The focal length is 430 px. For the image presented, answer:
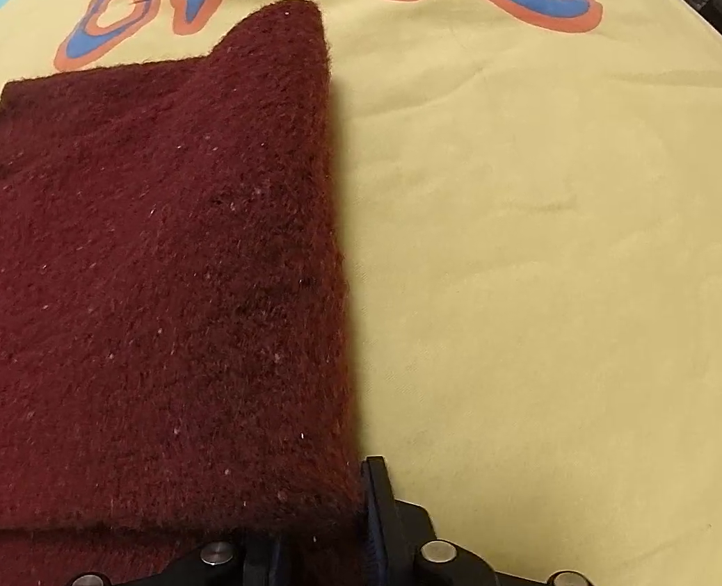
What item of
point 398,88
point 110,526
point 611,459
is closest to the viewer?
point 110,526

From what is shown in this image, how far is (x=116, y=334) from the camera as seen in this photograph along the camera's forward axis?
0.357 feet

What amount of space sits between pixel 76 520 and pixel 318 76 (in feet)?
0.517

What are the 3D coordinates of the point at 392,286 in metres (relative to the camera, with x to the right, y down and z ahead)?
(0.010, -0.002, 0.133)

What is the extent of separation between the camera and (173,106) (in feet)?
0.461

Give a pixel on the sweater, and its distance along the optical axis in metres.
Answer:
(117, 315), 0.111 metres

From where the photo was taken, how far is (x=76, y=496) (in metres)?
0.092

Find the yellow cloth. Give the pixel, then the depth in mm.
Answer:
[583,301], 132 mm

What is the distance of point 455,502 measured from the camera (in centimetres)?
11.0

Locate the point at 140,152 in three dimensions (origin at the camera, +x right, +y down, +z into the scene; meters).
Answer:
(-0.078, -0.054, 0.136)

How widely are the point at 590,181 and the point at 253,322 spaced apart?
136 mm

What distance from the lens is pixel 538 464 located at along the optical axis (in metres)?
0.114

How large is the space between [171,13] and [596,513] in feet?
1.008

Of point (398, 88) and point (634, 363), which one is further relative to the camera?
point (398, 88)

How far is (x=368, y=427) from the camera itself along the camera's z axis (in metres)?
0.118

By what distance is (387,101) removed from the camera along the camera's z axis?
0.161 meters

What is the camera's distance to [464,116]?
0.521 ft

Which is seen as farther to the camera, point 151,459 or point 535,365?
point 535,365

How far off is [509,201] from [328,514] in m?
0.117
